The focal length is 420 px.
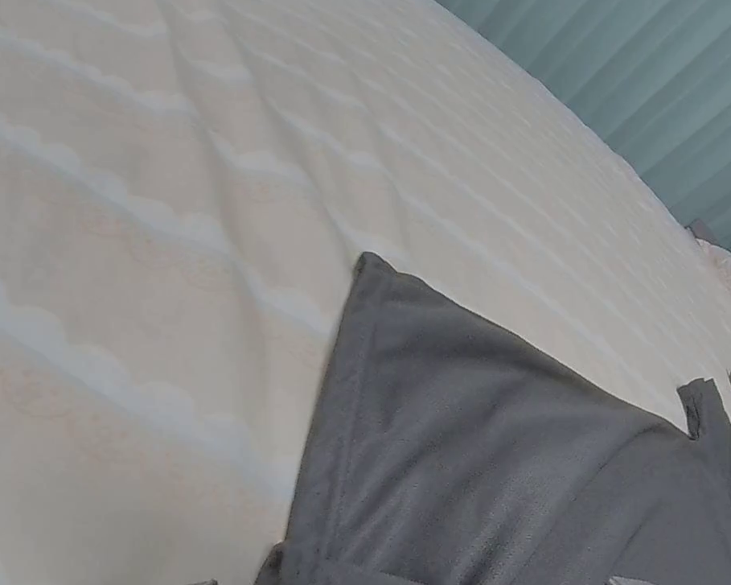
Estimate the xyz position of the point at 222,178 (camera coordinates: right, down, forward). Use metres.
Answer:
(-0.077, -0.063, 0.225)

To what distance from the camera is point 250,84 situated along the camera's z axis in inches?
11.36

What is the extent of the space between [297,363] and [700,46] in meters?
1.74

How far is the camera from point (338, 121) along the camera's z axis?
0.33m

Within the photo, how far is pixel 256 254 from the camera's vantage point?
206 millimetres

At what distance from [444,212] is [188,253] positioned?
0.20 metres

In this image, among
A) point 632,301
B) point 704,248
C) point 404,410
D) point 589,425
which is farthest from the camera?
point 704,248

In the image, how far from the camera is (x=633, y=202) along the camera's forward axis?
85.0cm

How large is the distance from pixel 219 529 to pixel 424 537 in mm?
79

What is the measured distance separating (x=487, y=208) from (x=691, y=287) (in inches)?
26.78

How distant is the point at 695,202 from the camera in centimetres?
147.0

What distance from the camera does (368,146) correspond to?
12.79 inches

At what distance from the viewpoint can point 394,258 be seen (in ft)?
0.84

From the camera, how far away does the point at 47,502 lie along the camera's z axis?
103 millimetres

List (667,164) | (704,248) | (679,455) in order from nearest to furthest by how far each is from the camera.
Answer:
1. (679,455)
2. (704,248)
3. (667,164)

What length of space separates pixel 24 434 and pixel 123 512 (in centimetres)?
4.3

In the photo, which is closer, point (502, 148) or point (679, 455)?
point (679, 455)

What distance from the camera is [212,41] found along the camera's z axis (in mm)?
312

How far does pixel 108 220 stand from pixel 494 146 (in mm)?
438

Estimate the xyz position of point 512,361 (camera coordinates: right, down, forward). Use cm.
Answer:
(8.9, 4.0, 24.1)

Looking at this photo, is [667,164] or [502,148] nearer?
[502,148]

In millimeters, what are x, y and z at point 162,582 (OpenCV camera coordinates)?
(-67, 87, 104)

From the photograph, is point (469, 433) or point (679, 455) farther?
point (679, 455)
